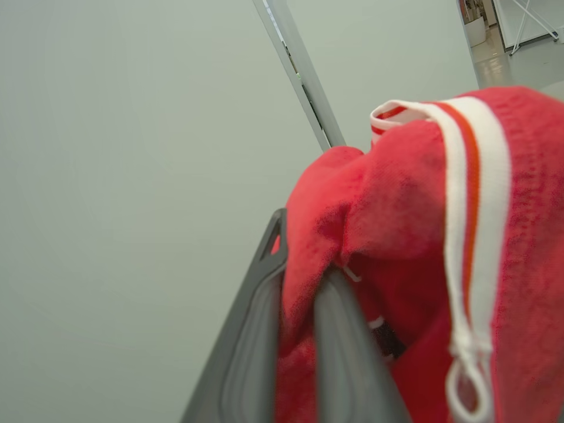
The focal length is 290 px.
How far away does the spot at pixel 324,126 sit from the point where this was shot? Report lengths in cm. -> 67.7
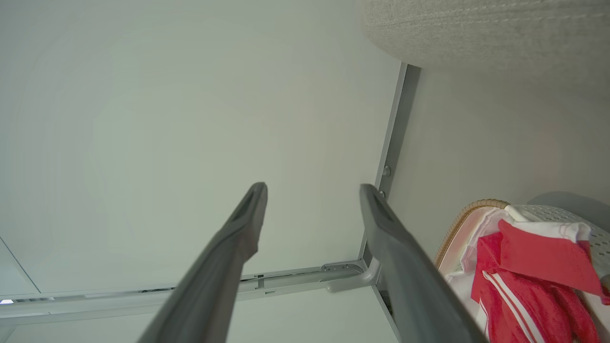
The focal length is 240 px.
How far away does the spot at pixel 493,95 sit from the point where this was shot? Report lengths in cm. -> 46.0
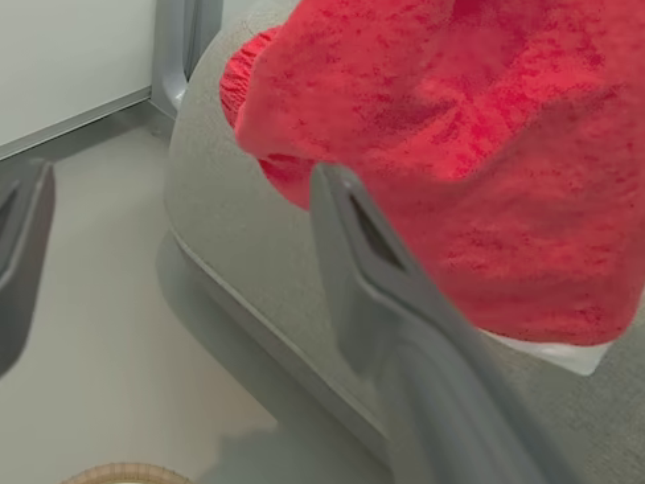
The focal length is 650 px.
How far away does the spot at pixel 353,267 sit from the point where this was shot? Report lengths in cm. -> 8.8
